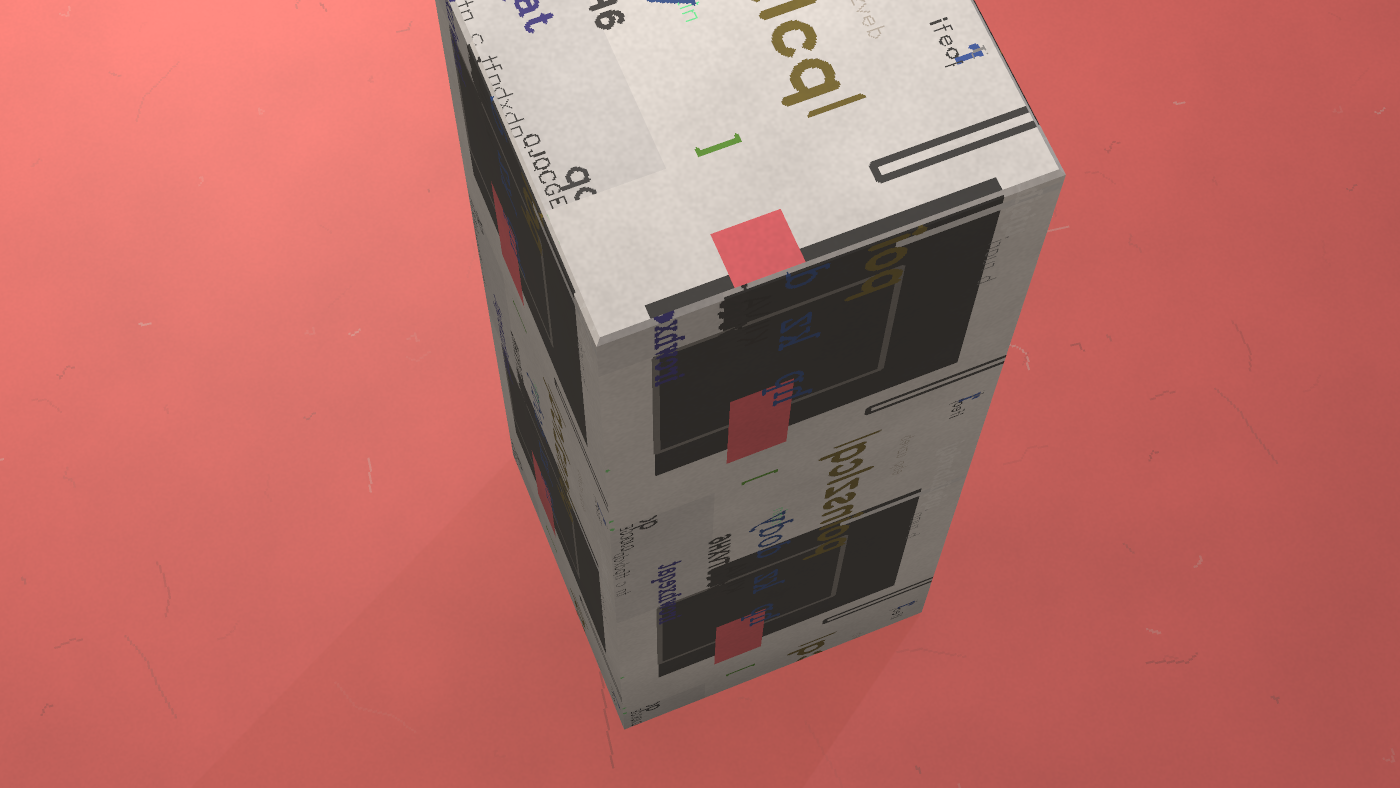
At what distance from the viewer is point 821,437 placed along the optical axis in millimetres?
383

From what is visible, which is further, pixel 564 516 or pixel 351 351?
pixel 351 351

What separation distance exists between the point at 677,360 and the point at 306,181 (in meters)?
0.243

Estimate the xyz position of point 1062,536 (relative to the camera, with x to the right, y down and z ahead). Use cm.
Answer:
(8.0, 3.1, 52.0)

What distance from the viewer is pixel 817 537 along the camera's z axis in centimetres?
43.2

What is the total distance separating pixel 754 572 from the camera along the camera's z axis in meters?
0.436

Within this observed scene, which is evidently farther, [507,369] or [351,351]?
[351,351]

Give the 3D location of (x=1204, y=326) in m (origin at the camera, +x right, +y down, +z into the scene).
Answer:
(0.115, -0.015, 0.539)

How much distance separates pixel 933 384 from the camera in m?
0.381

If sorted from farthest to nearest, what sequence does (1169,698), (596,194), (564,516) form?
(1169,698) > (564,516) > (596,194)

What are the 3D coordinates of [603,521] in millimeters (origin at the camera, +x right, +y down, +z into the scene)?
(-16, 21, 387)

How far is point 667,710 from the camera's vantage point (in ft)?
1.644

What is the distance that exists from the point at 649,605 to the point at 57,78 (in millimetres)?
225

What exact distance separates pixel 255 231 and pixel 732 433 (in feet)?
0.706

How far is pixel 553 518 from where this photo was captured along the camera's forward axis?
1.578 feet

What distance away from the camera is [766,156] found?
0.324 metres

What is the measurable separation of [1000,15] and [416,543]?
19.0cm

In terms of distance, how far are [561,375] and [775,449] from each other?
37 mm

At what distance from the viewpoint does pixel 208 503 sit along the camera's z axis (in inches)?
20.48

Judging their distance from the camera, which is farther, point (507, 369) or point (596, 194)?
point (507, 369)

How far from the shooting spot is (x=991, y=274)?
1.140 ft

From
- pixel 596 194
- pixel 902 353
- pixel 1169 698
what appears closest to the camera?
pixel 596 194

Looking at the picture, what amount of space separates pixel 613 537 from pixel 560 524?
0.278ft
